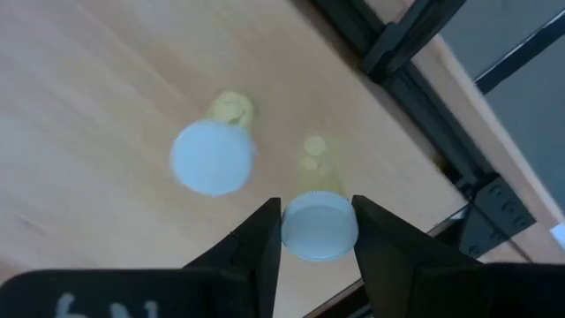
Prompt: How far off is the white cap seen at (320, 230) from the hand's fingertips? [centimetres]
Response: Roughly 1.6 cm.

